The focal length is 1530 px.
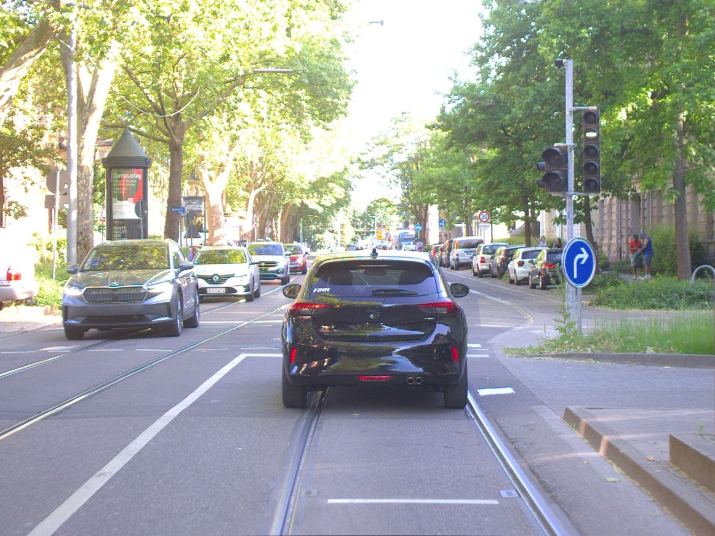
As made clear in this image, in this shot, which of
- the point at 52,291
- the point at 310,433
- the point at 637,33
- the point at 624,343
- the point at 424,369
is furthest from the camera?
the point at 637,33

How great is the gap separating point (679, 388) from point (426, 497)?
6426 millimetres

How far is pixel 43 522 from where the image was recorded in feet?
27.0

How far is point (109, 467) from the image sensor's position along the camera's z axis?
10.3 m

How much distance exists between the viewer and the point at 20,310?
32759 millimetres

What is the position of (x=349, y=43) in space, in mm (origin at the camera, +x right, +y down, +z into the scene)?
(-408, -10695, 73517)

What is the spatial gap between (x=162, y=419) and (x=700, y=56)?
24.4 metres

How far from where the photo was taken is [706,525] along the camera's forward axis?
7.67 meters

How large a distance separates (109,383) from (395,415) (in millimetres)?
4381

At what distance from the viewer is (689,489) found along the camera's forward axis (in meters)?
8.54

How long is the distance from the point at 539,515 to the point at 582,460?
1.78 metres

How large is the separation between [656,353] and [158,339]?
838 cm

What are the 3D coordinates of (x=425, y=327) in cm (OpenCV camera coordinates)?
(59, 52, 1329)

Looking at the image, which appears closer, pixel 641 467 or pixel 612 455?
pixel 641 467

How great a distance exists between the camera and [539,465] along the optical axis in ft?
34.5

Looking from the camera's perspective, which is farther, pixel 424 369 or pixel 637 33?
pixel 637 33

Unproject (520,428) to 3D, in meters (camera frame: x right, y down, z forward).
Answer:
(1.32, 1.29, 12.40)

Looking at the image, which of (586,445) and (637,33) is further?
(637,33)

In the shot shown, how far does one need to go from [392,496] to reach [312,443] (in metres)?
2.34

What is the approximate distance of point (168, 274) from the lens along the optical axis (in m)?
24.9

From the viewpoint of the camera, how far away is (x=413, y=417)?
13.4 m

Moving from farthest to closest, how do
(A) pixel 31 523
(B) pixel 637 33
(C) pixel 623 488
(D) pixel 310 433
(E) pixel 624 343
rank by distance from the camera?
(B) pixel 637 33 → (E) pixel 624 343 → (D) pixel 310 433 → (C) pixel 623 488 → (A) pixel 31 523

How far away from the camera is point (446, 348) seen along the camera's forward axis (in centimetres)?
1325
